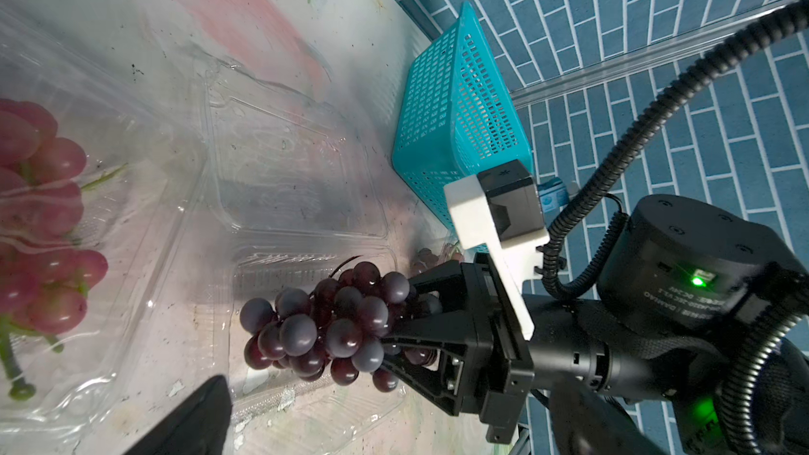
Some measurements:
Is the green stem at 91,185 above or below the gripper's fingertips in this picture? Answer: In the picture, the green stem at 91,185 is above the gripper's fingertips.
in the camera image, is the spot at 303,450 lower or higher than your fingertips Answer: The spot at 303,450 is lower in the camera image.
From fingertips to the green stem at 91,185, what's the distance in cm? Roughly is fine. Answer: I'd put it at 19 centimeters.
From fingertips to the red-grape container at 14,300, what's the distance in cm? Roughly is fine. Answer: I'd put it at 15 centimeters.
